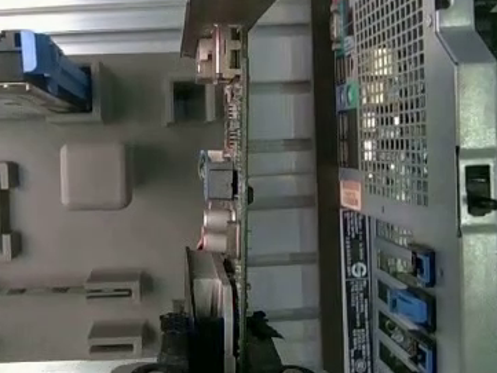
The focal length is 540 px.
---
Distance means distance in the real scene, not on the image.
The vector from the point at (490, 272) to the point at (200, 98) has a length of 19 centimeters.
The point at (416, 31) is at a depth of 25 centimeters.
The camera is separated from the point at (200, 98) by 34 centimeters.
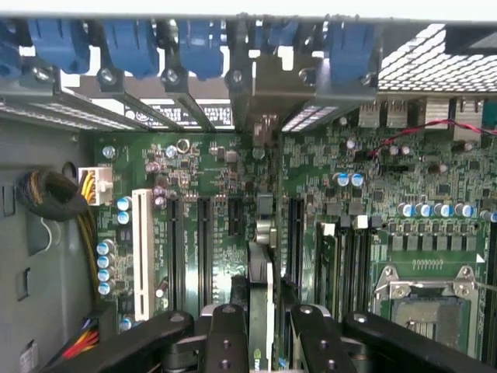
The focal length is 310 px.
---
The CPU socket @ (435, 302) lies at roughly 21 centimeters from the camera.
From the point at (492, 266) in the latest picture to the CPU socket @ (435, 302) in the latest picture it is 5 centimeters.
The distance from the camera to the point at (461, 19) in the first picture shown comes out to 23 centimeters.
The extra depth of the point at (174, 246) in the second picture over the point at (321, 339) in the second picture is 13 centimeters.
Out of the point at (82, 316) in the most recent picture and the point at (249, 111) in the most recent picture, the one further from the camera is the point at (82, 316) in the most recent picture.
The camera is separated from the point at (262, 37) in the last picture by 9 centimeters.
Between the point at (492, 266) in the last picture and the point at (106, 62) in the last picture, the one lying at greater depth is the point at (492, 266) in the last picture.
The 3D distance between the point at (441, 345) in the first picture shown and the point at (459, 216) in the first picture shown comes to 6 centimeters.
